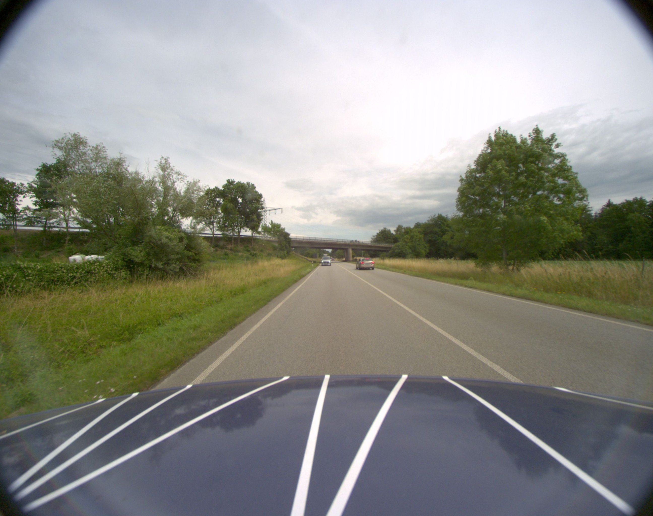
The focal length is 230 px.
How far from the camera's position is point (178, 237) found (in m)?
12.2

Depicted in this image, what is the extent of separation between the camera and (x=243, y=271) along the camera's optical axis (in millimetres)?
22817

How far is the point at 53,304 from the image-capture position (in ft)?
24.5

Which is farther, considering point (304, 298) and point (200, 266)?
point (200, 266)

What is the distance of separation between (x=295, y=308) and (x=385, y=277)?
1148 centimetres

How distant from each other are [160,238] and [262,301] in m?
7.39

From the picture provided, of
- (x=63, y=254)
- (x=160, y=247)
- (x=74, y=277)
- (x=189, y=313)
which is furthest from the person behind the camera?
(x=63, y=254)

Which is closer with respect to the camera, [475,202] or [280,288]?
[280,288]

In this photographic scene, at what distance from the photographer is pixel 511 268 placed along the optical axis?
1432cm

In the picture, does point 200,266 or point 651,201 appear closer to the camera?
point 200,266

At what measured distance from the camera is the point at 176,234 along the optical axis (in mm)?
12167

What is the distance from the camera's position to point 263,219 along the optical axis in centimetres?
5485

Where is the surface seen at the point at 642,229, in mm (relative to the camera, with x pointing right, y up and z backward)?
(77555, 7517, -56527)

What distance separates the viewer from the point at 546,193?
583 inches

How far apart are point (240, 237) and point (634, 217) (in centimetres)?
9679

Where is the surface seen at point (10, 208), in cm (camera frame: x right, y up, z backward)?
(-4066, 664, -2937)

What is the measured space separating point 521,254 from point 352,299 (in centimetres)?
1145

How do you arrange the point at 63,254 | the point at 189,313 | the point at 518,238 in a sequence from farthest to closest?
the point at 63,254
the point at 518,238
the point at 189,313

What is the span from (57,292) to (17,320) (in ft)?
9.23

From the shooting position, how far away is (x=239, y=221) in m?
51.3

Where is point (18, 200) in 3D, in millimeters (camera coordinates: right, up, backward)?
(-41391, 8073, -30661)

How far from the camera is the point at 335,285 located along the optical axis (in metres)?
13.7

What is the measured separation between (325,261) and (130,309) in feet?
127
